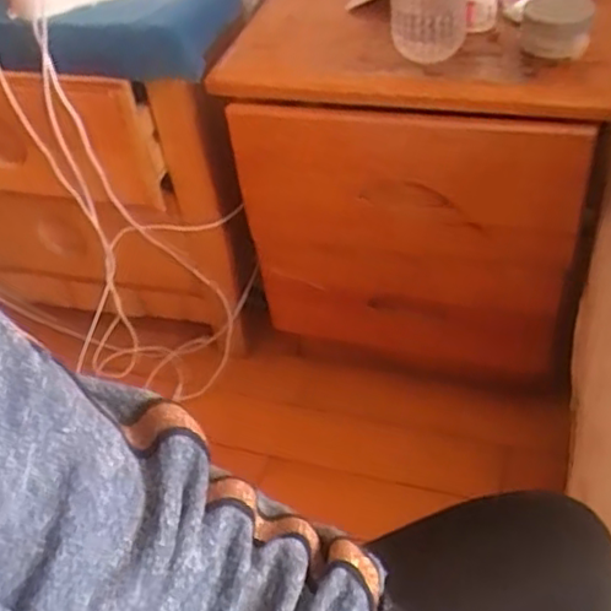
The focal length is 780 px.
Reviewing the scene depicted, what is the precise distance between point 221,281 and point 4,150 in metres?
0.302

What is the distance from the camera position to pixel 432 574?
16.20 inches

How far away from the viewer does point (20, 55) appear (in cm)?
87.1

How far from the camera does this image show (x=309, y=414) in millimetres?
1059

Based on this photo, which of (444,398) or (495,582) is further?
(444,398)

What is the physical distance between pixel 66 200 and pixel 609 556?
0.771 metres

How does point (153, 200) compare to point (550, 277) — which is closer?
point (550, 277)

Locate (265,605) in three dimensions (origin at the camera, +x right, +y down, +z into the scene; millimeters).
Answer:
(-15, 113, 287)

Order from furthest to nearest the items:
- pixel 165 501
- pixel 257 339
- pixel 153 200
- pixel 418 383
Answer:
1. pixel 257 339
2. pixel 418 383
3. pixel 153 200
4. pixel 165 501

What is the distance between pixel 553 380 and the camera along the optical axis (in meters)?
0.929

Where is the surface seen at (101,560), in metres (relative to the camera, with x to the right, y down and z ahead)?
(-0.065, 0.081, 0.245)

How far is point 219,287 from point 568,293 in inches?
18.00

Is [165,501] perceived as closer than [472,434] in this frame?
Yes

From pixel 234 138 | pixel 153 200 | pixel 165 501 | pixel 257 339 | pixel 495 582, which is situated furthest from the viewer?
pixel 257 339

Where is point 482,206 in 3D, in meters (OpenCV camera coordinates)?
(0.182, -0.100, 0.797)

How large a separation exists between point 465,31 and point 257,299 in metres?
0.546

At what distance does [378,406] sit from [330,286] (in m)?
0.193

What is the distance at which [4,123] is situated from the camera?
93.3 centimetres

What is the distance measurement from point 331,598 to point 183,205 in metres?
0.726

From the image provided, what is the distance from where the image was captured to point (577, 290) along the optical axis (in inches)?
32.63

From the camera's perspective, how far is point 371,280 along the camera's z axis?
0.933 m

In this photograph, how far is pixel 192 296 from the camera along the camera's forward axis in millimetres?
1081

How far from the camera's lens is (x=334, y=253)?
36.36 inches
